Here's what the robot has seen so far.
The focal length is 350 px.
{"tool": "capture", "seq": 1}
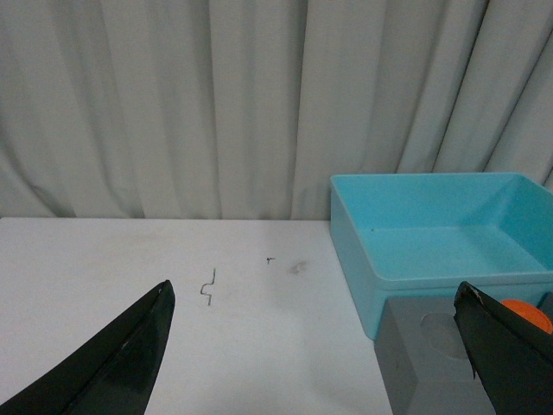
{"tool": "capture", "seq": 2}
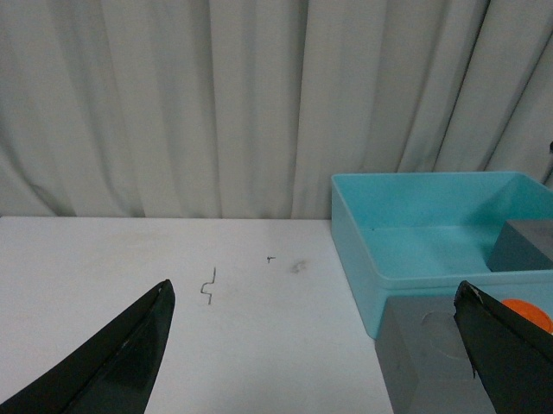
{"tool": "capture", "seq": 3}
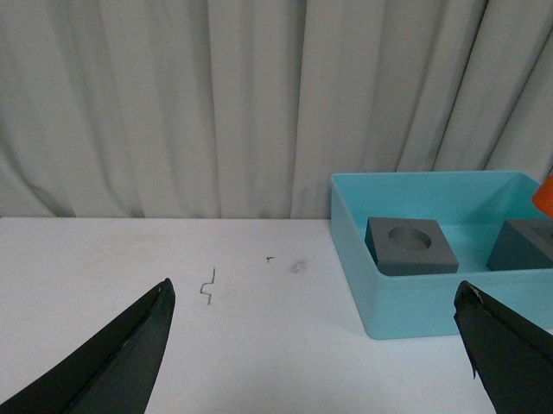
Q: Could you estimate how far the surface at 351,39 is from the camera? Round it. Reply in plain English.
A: Relative to the camera, the surface at 351,39 sits at a depth of 17 in.
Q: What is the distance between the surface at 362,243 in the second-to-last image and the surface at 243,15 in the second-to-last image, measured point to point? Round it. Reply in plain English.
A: Measured point to point, the surface at 362,243 in the second-to-last image and the surface at 243,15 in the second-to-last image are 12 in apart.
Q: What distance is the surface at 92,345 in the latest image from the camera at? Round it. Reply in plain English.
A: The range from the camera to the surface at 92,345 in the latest image is 3 in.
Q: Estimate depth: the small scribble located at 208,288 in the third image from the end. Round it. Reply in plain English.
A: The camera is separated from the small scribble located at 208,288 in the third image from the end by 18 in.
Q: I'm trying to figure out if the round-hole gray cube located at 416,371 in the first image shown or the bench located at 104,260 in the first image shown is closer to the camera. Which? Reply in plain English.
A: Of the round-hole gray cube located at 416,371 in the first image shown and the bench located at 104,260 in the first image shown, the lower depth value goes to the round-hole gray cube.
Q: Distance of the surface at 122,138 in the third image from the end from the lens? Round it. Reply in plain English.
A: Relative to the camera, the surface at 122,138 in the third image from the end sits at a depth of 21 in.
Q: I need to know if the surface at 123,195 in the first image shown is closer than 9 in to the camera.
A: nope
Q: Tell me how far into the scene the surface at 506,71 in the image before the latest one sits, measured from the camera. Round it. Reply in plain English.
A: Looking through the camera, the surface at 506,71 in the image before the latest one is about 18 in away.
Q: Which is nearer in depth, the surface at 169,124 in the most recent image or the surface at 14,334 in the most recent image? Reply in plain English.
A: When the surface at 169,124 in the most recent image and the surface at 14,334 in the most recent image are compared by distance to the camera, the closer is the surface at 14,334 in the most recent image.
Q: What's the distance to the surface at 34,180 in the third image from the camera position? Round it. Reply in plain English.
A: The estimated depth of the surface at 34,180 in the third image from the camera is 23 in.
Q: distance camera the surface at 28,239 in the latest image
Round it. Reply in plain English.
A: Measured from the camera, the surface at 28,239 in the latest image is 22 in away.
